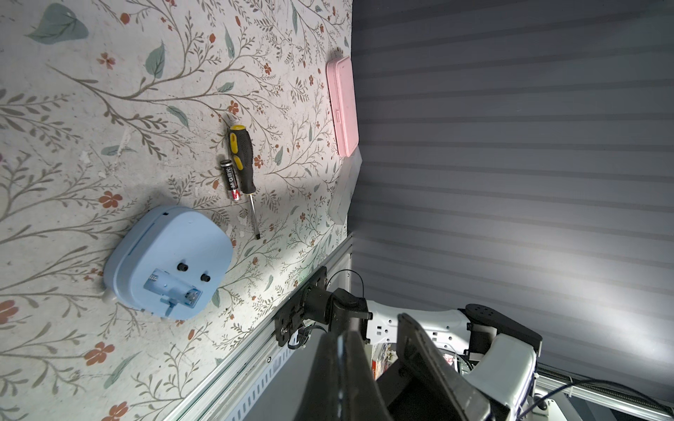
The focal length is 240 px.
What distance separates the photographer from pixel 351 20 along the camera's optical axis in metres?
0.580

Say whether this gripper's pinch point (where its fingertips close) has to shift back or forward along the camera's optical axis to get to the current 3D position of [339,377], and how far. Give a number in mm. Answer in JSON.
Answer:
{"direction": "back", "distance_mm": 25}

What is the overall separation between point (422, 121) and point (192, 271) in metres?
0.592

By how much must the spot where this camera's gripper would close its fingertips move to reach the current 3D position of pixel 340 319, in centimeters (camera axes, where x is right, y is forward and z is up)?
(0.9, 34.2, -13.9)

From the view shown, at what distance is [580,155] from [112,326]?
791 millimetres

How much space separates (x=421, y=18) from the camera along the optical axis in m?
0.548

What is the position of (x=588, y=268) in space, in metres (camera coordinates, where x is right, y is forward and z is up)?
(0.578, 0.539, -0.123)

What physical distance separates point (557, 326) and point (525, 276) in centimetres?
14.4

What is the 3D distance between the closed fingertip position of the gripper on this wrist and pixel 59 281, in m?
0.216

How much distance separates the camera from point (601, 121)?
466 mm

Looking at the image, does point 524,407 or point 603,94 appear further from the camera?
point 603,94

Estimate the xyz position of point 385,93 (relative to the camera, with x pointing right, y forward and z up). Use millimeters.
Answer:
(134, 630, 294)

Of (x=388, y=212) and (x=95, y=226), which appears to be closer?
(x=95, y=226)

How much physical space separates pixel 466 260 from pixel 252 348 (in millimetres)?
569

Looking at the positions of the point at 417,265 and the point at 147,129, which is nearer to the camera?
the point at 147,129

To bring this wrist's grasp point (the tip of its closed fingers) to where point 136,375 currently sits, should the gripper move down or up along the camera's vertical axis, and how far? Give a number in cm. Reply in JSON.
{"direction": "down", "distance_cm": 9.8}

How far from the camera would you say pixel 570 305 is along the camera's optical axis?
0.575m

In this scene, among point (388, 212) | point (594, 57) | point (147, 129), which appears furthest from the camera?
point (388, 212)

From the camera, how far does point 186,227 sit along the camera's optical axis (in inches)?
8.49

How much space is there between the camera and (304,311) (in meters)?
0.489

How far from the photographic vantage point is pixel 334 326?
452mm

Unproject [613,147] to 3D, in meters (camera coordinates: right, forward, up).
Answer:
(0.555, 0.469, 0.118)

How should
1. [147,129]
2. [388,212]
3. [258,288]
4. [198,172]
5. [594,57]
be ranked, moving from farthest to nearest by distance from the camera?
[388,212], [594,57], [258,288], [198,172], [147,129]

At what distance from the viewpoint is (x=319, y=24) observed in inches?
17.70

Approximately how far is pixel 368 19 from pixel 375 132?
10.08 inches

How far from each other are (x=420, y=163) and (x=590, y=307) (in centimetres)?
51.1

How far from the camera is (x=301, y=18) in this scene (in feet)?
1.302
